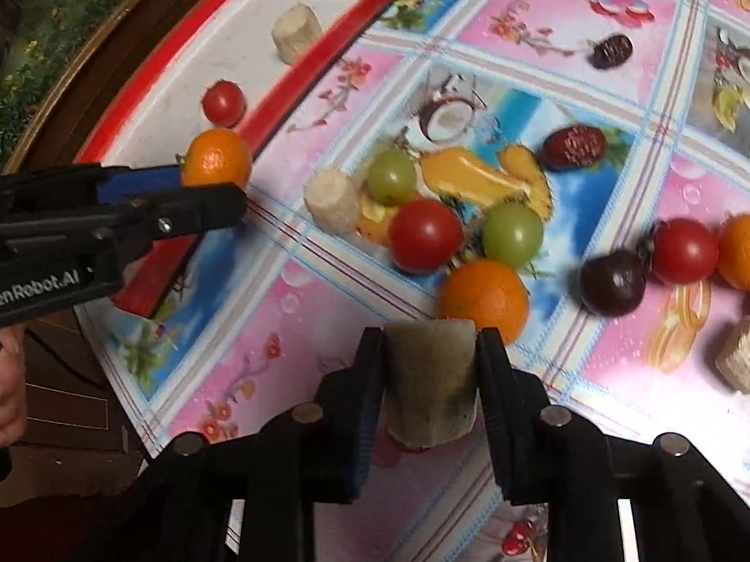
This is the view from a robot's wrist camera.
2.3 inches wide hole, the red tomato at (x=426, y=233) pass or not yes
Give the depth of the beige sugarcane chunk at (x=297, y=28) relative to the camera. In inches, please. 9.1 inches
